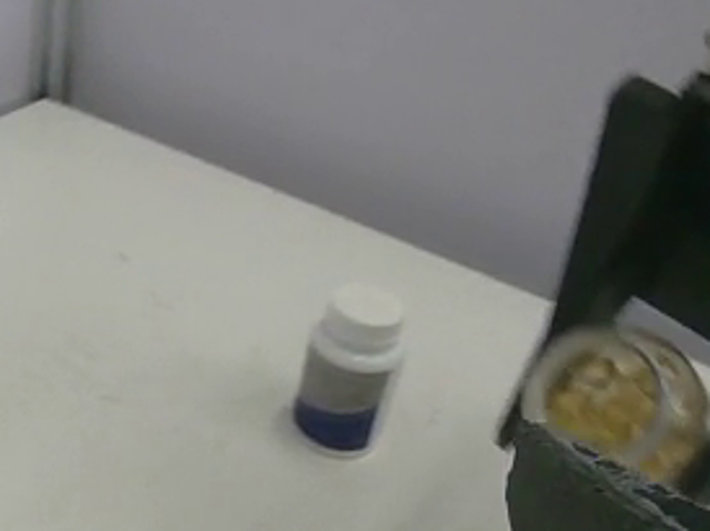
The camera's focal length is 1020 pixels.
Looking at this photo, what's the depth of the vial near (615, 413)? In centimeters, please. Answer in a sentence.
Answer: The z-distance from the camera to the vial near (615, 413) is 32.0cm.
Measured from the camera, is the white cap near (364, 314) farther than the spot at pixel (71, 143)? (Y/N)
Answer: N.
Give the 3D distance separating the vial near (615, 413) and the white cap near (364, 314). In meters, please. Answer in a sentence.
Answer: Between the vial near (615, 413) and the white cap near (364, 314), the distance is 0.215m.
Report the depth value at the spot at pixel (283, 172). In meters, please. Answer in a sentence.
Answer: The spot at pixel (283, 172) has a depth from the camera of 0.848m.
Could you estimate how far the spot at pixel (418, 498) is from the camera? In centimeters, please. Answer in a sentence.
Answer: In camera coordinates, the spot at pixel (418, 498) has a depth of 53.9cm.
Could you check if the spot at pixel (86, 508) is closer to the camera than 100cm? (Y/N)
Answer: Y.
